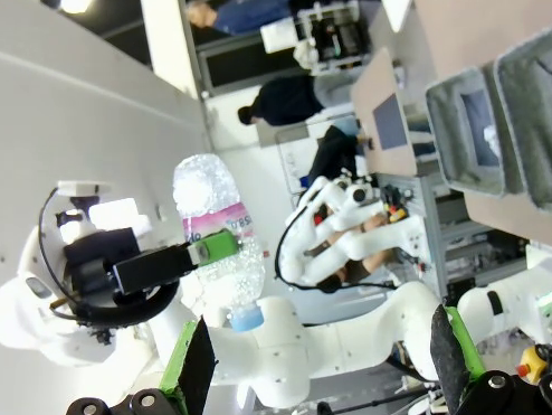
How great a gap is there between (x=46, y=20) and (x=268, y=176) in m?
3.646

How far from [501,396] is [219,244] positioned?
0.290m

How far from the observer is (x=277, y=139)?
17.619 ft

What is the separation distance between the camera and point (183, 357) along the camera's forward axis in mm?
124

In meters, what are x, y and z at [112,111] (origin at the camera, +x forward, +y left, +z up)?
(3.075, 1.330, 0.779)

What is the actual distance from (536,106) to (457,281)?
1602mm

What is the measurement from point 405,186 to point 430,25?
4.218 feet

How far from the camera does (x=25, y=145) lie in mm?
1933

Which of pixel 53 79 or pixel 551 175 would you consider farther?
pixel 53 79

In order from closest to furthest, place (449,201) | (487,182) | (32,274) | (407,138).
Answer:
(32,274)
(487,182)
(407,138)
(449,201)

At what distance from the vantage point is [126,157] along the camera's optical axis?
316.4 cm

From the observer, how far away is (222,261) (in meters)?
0.368

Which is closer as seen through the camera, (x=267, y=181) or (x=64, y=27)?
(x=64, y=27)

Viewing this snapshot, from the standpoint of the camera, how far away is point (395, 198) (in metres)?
2.323

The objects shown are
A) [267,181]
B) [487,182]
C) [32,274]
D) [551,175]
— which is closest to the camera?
[32,274]

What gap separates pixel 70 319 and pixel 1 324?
0.440ft

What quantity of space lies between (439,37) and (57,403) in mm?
2128

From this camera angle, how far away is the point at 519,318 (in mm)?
752

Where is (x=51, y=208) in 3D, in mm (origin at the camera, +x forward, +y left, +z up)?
(383, 234, 0)

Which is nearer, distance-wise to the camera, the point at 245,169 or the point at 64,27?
the point at 64,27

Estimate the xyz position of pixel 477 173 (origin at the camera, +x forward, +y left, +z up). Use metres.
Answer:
(0.812, -0.437, 0.075)

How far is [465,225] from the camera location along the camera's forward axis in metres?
1.886

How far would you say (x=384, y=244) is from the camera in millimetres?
2052
